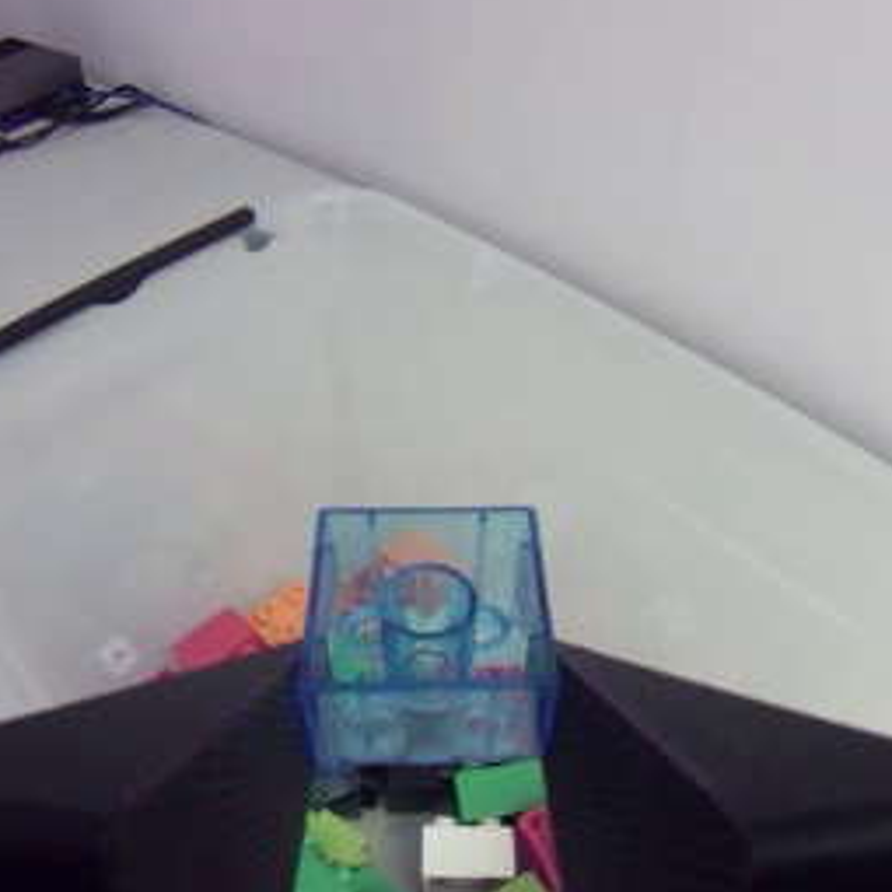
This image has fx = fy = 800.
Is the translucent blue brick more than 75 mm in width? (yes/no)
No
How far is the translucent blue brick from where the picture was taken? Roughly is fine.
102 mm
